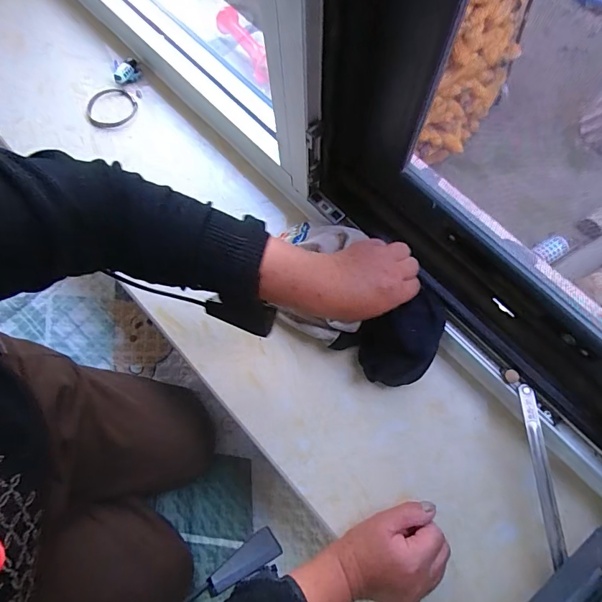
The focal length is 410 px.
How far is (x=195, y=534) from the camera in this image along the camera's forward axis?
0.587 metres

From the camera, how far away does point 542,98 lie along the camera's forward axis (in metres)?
1.701

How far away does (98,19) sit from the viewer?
627mm

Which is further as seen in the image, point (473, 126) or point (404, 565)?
point (473, 126)

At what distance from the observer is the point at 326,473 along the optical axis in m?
0.449

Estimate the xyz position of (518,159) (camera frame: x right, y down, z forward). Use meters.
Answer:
(0.822, -0.534, 1.539)

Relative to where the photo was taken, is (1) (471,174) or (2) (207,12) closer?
(2) (207,12)

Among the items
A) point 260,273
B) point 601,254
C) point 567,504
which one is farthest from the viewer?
point 601,254

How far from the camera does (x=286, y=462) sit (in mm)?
451

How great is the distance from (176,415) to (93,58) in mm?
552

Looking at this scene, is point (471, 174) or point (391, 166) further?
point (471, 174)

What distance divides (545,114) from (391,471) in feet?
5.843

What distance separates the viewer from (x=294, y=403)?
1.540 feet

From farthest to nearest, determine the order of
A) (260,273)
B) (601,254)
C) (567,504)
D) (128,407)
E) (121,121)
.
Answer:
(601,254), (121,121), (128,407), (567,504), (260,273)

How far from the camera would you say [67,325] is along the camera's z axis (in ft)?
2.231

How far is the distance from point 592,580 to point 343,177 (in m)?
0.440

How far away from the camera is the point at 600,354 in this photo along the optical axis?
39.1 cm

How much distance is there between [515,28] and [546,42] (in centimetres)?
62.9

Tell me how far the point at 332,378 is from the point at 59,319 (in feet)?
1.616

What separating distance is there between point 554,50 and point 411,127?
1.938m

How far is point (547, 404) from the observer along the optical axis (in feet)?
1.405

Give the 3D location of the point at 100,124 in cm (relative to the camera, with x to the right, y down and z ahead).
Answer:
(-28.8, -25.3, 58.3)

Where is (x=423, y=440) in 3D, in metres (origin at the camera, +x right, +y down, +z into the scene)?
(0.136, 0.154, 0.451)
